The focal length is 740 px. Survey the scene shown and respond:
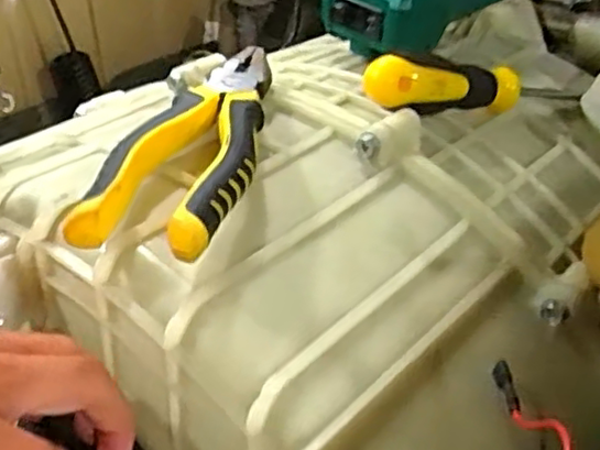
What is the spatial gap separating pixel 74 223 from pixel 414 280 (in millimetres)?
142

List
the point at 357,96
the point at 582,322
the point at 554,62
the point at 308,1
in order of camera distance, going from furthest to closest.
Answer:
the point at 308,1 > the point at 554,62 > the point at 357,96 > the point at 582,322

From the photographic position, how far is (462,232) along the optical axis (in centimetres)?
34.6

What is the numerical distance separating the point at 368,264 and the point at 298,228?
0.108ft

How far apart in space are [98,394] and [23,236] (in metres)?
0.083

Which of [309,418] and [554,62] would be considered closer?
[309,418]

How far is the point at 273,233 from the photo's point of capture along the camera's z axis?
31.2cm

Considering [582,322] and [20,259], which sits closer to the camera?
[20,259]

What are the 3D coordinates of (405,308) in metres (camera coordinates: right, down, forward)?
(0.043, 0.034, 0.307)

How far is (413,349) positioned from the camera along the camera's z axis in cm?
29.5

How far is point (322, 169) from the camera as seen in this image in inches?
13.84

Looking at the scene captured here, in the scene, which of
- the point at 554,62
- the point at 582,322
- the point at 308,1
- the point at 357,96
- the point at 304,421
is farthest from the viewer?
the point at 308,1

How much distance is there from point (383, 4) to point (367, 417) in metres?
0.264

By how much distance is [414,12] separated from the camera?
1.465 ft

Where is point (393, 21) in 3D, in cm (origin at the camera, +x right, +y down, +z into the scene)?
(5.7, -12.3, 44.9)

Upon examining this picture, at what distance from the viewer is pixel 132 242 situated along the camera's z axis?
0.294 meters

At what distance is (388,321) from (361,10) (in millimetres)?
227

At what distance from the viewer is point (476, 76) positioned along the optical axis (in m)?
0.415

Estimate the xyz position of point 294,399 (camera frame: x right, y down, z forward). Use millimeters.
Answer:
(-2, 62, 264)

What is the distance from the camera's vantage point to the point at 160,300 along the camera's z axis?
0.280 metres

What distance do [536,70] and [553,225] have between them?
0.166 meters

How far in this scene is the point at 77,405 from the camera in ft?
0.880

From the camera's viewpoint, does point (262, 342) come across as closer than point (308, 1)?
Yes
